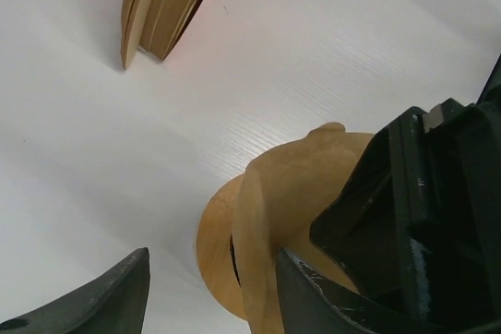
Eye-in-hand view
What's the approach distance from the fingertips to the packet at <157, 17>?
approximately 10.8 in

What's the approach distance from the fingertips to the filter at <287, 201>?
approximately 1.5 in

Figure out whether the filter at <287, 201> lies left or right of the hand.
right

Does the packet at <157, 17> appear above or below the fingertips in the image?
above

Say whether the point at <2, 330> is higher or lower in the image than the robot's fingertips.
lower

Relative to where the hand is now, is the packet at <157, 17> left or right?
left

